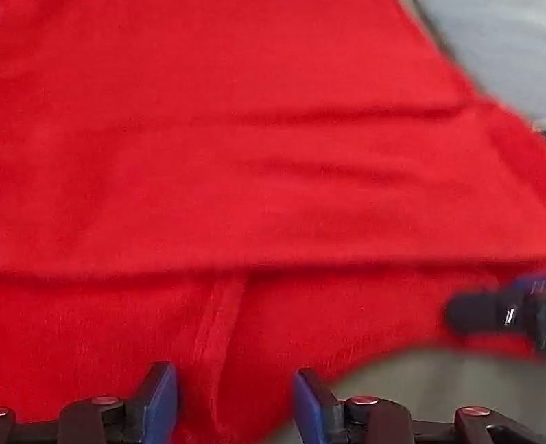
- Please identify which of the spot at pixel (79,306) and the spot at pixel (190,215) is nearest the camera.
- The spot at pixel (79,306).
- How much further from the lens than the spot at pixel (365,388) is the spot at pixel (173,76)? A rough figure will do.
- Roughly 110mm.
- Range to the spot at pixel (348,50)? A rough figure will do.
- Roughly 377mm.
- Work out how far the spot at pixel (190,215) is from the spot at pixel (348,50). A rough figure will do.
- Roughly 235mm.
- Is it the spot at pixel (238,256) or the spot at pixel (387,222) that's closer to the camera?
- The spot at pixel (238,256).
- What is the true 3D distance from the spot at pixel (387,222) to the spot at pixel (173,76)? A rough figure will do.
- Roughly 155mm.
